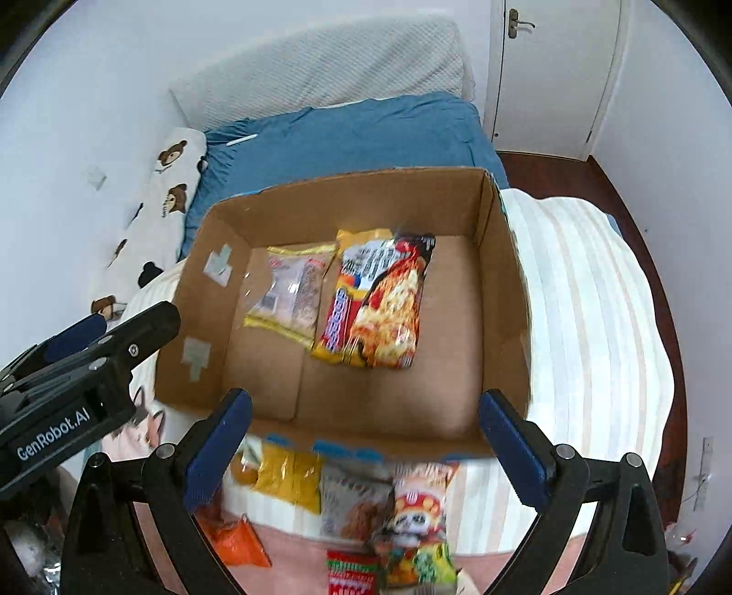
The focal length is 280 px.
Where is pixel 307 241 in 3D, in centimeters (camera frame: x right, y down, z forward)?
(-8.1, -10.1, 39.9)

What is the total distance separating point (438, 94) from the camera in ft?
4.241

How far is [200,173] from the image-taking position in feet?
3.753

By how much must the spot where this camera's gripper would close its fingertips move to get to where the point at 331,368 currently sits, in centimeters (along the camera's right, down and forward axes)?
(-3.8, 3.1, 19.5)

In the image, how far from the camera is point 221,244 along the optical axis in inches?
14.46

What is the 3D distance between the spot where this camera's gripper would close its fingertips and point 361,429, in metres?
0.185

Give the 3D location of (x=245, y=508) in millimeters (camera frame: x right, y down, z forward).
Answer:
(-161, 272, 293)

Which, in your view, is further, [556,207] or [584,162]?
[584,162]

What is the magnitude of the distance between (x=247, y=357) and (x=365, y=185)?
26.8cm

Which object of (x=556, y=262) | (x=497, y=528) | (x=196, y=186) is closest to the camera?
(x=497, y=528)

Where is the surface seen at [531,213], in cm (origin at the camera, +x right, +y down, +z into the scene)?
(24.1, -13.9, 33.4)

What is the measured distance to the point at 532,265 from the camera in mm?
300

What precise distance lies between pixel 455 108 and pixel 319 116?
78.5 centimetres

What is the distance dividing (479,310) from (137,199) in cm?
152.9

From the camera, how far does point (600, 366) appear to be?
0.235m

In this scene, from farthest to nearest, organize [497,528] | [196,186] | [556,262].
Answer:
1. [196,186]
2. [556,262]
3. [497,528]

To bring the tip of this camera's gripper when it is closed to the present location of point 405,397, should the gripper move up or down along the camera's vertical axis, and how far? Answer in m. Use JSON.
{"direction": "down", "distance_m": 0.057}

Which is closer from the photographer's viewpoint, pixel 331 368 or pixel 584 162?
pixel 331 368

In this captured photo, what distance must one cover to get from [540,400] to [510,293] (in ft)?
0.422

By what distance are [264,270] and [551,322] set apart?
39.6cm

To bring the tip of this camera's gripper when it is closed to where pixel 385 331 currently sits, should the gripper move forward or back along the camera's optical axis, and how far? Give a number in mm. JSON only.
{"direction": "forward", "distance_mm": 163}

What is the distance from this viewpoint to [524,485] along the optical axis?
0.214 ft

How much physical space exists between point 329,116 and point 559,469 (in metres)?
1.727

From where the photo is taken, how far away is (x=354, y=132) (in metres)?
1.290

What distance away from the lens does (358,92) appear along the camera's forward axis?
4.330ft

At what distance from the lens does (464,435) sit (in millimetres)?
261

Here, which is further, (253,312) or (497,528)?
(253,312)
